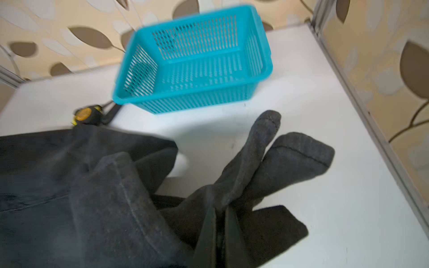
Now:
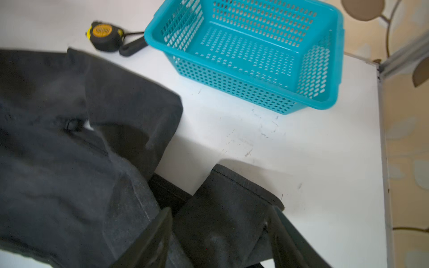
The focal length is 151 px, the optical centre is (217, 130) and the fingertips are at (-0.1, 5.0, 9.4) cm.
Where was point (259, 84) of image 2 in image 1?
[213, 86]
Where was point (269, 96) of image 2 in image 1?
[225, 91]
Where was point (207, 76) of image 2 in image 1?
[174, 103]
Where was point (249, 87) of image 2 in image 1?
[207, 94]
